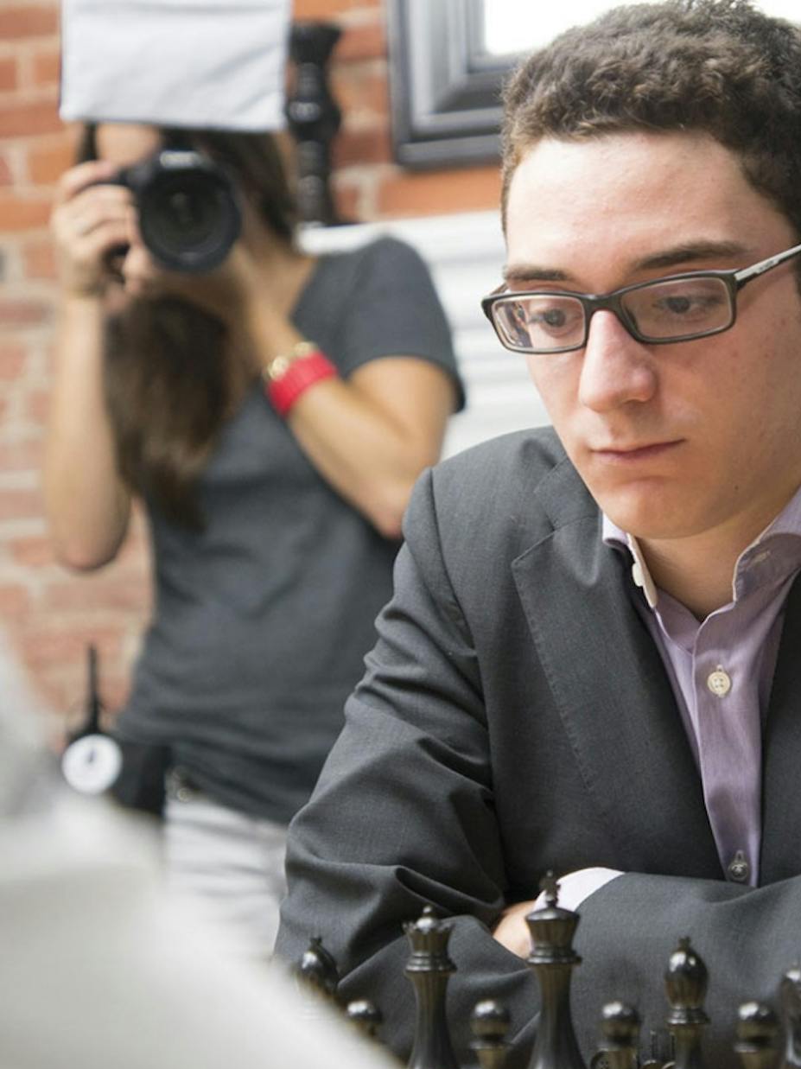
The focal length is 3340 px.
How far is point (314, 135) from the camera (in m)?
3.003
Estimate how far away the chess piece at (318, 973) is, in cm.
135.4
